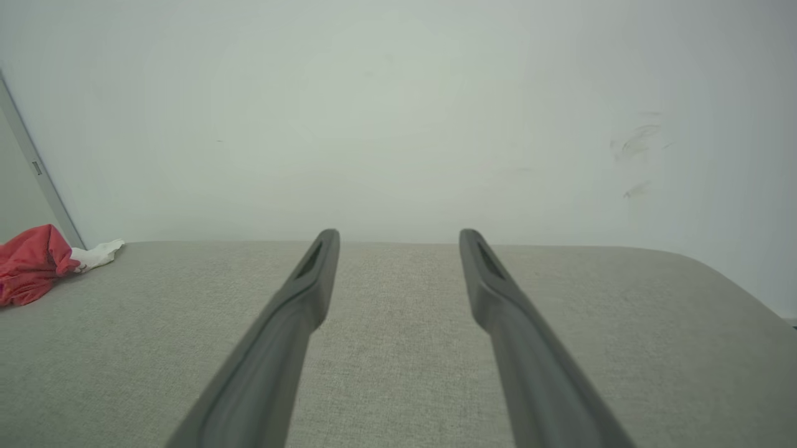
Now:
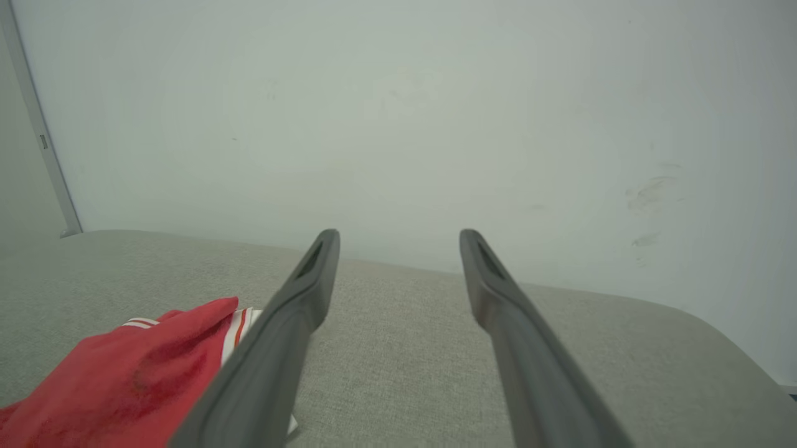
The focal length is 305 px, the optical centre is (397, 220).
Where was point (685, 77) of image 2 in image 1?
[658, 21]
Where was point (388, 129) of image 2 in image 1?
[370, 110]
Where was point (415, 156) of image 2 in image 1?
[399, 134]
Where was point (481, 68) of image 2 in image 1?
[453, 36]
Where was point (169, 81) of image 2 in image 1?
[148, 89]
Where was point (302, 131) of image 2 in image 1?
[286, 123]
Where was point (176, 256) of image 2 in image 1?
[179, 259]
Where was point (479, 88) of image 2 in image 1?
[454, 57]
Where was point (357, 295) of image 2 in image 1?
[357, 273]
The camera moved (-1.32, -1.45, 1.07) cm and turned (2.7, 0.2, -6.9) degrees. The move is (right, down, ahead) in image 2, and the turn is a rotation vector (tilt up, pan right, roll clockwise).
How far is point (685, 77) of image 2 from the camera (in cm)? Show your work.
Match in image 1: (658, 21)
Lens distortion: too large to triangulate
Depth ≈ 46.2 cm
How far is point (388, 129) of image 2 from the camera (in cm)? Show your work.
Match in image 1: (370, 110)
Lens distortion: small
Without the rotation = (370, 110) rotated by (-2.7, -0.2, 6.9) degrees = (382, 123)
Shift in x = 382 − 388 = -6 px, too small to triangulate
Depth ≈ 59.7 cm
